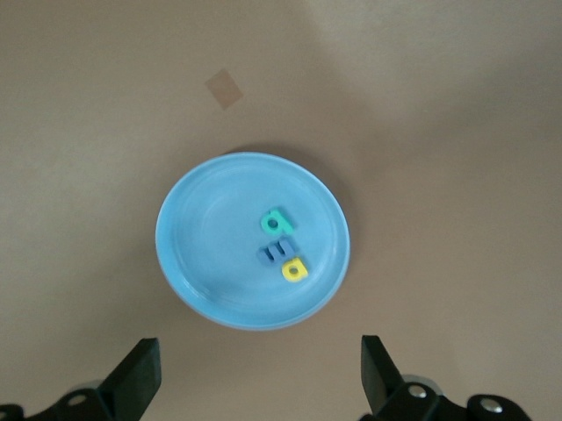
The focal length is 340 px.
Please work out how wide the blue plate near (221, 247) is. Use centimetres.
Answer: 19.6 cm wide.
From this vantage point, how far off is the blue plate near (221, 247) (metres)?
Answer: The camera is 0.371 m from the blue plate near (221, 247).
